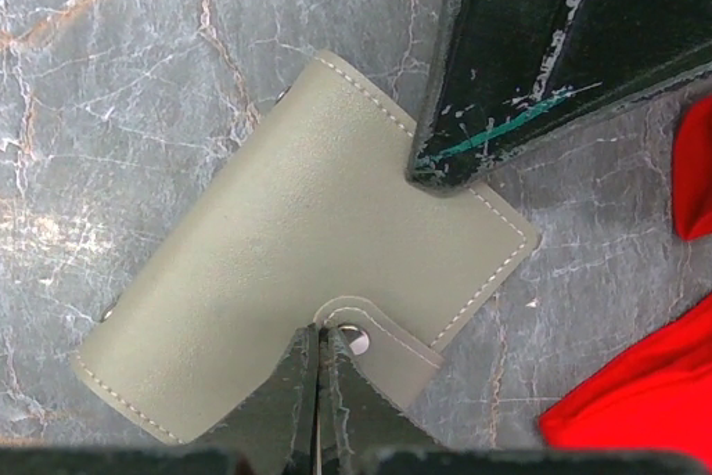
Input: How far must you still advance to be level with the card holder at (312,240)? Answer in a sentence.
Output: The approach-axis offset between the TCP and the card holder is 20 millimeters.
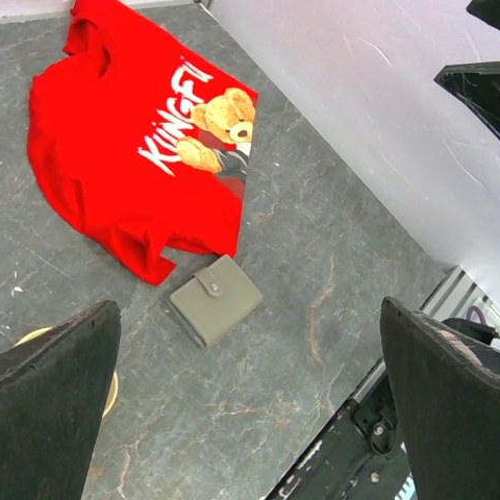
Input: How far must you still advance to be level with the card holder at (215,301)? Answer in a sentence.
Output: The approach-axis offset between the TCP and the card holder is 216 millimeters.
